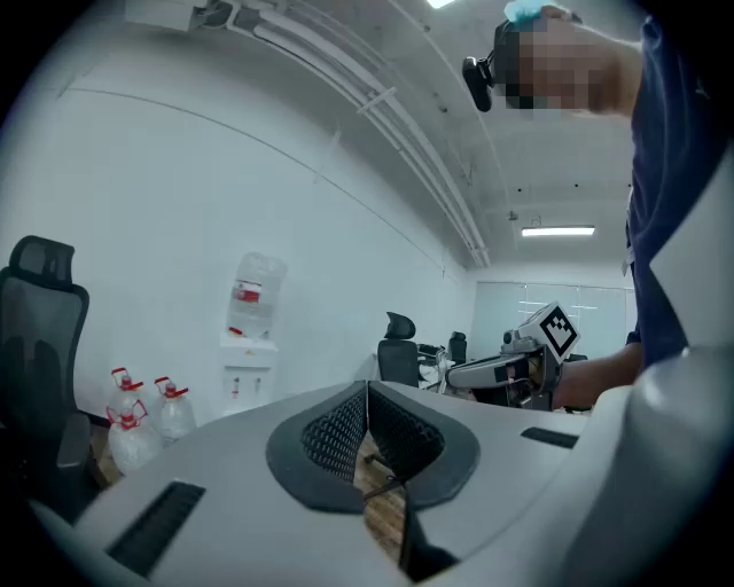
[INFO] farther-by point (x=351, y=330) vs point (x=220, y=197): 0.79 metres
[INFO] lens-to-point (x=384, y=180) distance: 1.82 metres
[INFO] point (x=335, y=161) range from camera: 1.35 metres
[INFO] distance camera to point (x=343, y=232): 1.47 metres
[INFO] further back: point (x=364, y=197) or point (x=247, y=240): point (x=364, y=197)
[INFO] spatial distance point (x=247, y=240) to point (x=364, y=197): 1.18 metres
